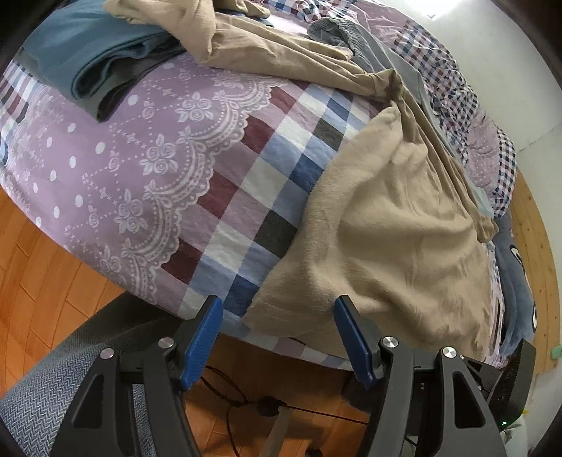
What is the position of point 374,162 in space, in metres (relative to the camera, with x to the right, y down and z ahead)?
(0.077, -0.056, 0.161)

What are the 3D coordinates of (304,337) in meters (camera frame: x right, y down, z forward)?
(0.018, 0.082, 0.148)

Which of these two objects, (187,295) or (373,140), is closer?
(187,295)

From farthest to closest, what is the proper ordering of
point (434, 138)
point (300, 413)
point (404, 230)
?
point (300, 413)
point (434, 138)
point (404, 230)

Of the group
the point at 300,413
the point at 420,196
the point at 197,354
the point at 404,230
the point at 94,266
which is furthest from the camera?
the point at 300,413

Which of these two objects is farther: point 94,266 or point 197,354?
point 94,266

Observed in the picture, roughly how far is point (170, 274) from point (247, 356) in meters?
0.479

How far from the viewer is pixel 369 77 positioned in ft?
0.656

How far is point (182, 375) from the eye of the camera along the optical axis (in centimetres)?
5.7

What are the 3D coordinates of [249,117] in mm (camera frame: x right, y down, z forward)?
(-22, -79, 138)

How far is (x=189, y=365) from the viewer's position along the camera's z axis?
6.2cm

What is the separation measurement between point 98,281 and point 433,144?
782mm

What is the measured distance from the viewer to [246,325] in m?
0.133

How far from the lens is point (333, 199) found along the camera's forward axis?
0.139 meters

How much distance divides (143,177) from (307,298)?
12.5cm

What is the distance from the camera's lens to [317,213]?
5.28 inches

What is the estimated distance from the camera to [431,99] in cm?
56.3

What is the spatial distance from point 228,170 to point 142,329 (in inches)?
8.36

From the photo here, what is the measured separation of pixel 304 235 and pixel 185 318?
0.095 metres

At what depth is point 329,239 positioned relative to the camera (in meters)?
0.137

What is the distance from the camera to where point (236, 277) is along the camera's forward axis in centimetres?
13.1

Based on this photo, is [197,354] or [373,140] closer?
[197,354]

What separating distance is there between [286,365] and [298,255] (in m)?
0.532
